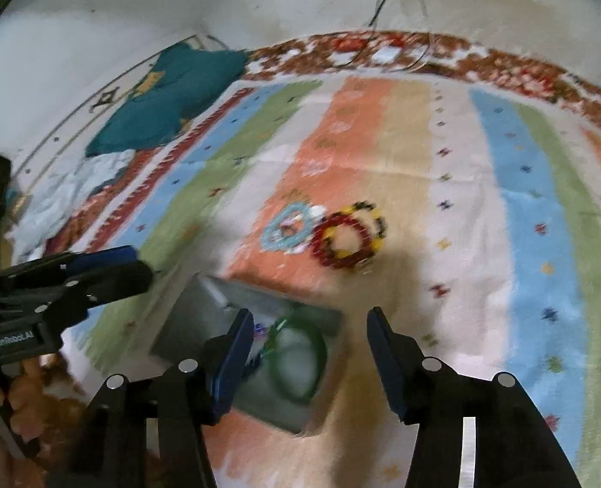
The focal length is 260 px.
Is it the case that point (436,67) is closer to the camera than point (325,323)? No.
How long would a straight line from point (325,323) to point (436,67) be (centimeters)? 77.8 cm.
So how far is point (133,256) from point (295,39) (centimeters)? 110.2 cm.
Along the camera's optical axis, how much farther is point (295,39) than point (308,127) (centimeters)? 38.1 cm.
distance camera point (252,422)
Use centimeters. 18.7 cm.
What is the distance between point (308,127) and point (441,47), measured point to point (centimeters)? 62.6 cm.
What is the depth value of point (441,47) (centimeters)? 58.6 cm.
Give me the depth of point (133,256). Use centimeters. 16.2 cm.
